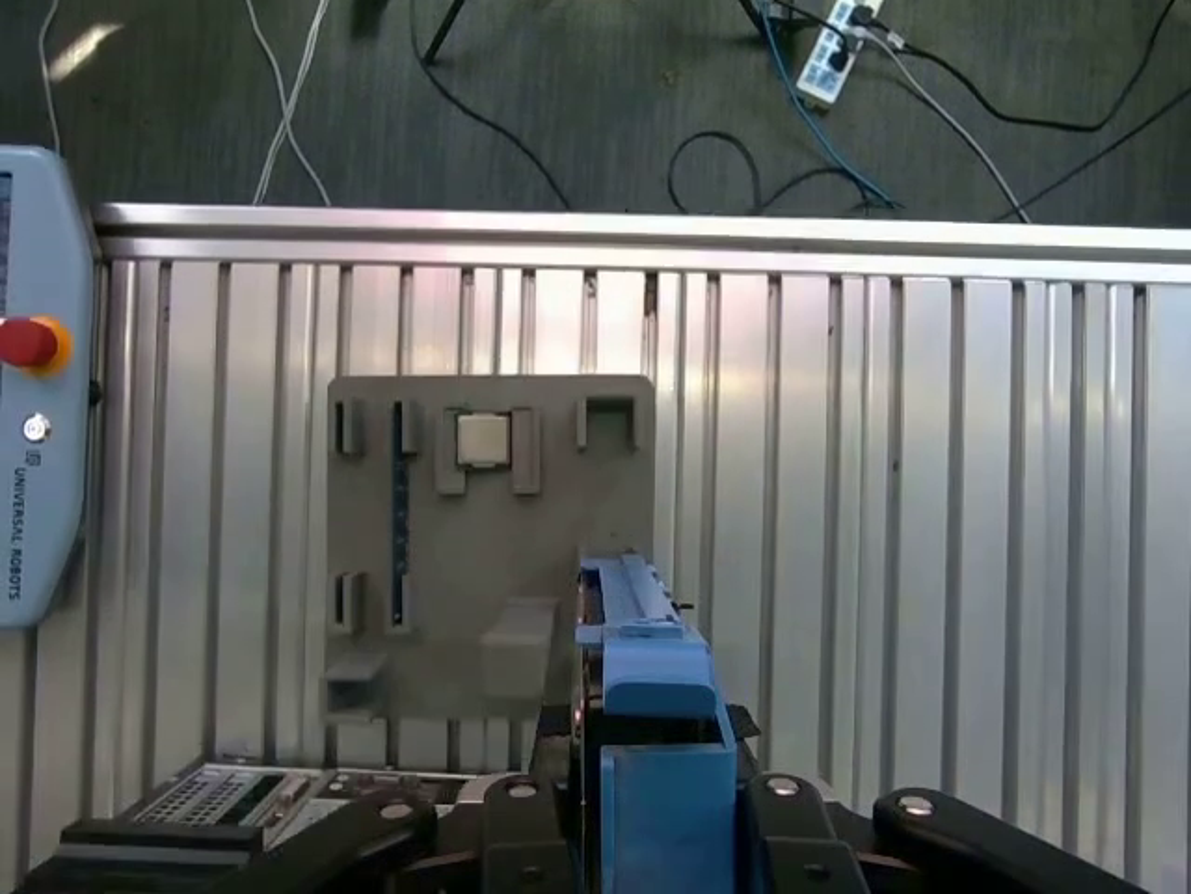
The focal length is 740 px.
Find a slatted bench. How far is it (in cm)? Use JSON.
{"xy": [931, 524], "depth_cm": 47.7}
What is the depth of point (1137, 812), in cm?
47.3
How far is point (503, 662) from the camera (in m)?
0.330
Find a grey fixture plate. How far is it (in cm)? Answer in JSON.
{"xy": [430, 561], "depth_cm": 46.9}
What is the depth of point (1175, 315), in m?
0.477
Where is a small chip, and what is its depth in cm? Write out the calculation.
Pixel: (481, 438)
Edges: (482, 414), (482, 468)
Size in the image = 468 - 414 = 54 px
Actual size: about 3.4 cm
Depth = focal length * actual size / size in the image = 740 * 3.4 / 54 = 46.6 cm
